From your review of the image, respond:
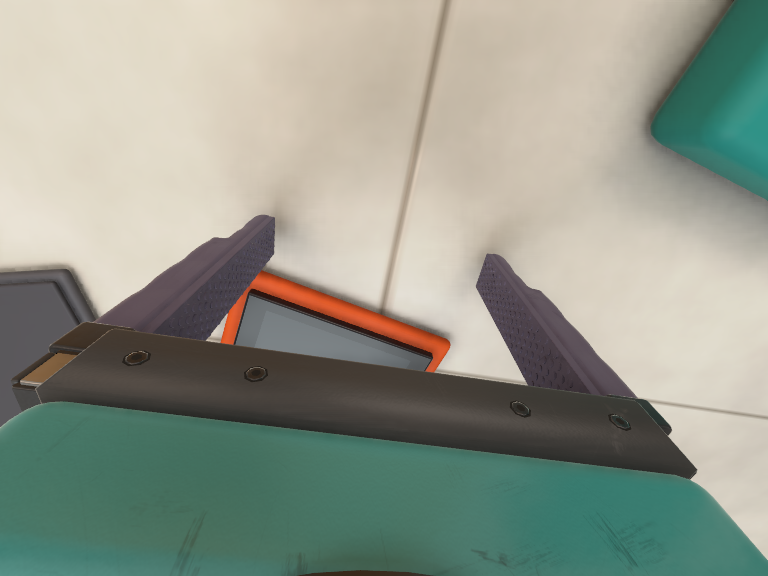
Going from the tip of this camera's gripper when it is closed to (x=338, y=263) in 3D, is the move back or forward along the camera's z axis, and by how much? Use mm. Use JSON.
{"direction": "forward", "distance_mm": 20}

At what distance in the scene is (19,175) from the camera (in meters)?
0.201

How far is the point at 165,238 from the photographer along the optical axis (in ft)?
0.719

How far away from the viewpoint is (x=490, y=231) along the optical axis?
0.711 feet

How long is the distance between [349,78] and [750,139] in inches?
7.34

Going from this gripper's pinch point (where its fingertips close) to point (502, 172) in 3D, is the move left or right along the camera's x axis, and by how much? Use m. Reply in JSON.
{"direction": "right", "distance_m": 0.073}

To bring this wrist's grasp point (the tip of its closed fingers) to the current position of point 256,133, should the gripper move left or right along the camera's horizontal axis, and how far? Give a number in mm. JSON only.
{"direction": "left", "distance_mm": 70}

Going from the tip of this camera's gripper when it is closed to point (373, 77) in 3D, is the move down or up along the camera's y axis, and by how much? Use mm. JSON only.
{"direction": "up", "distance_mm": 91}

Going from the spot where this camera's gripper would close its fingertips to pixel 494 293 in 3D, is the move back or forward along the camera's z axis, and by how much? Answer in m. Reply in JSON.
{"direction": "back", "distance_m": 0.021}

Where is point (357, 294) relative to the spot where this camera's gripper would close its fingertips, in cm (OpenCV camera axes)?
(-1.7, 2.6, 3.1)

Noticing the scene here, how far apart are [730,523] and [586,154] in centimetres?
19.0

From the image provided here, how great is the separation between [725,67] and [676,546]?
19.9 cm

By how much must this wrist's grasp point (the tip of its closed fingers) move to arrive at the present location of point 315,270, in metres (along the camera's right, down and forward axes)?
(-0.045, 0.009, 0.022)

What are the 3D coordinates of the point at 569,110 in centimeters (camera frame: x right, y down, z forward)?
(10.3, -9.8, 18.5)

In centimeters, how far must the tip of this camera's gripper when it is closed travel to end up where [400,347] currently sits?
7.3

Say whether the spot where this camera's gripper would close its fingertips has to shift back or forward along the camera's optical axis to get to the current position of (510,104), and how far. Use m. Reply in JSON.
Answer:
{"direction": "back", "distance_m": 0.023}

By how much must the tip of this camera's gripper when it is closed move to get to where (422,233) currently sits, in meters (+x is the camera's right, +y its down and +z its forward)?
(0.027, -0.014, 0.010)

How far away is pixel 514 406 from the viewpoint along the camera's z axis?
75mm

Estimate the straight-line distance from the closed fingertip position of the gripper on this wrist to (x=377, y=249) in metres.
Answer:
0.016

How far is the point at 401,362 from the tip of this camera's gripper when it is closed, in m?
0.087
